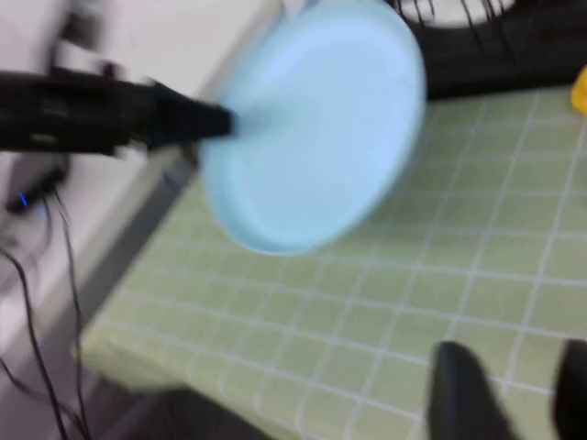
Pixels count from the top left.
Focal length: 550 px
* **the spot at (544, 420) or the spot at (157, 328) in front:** spot at (544, 420)
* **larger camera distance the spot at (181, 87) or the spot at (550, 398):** spot at (181, 87)
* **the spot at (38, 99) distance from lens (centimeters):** 36
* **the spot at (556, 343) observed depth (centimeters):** 38
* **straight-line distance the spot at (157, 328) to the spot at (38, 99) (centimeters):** 31
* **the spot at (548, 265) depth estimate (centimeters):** 41
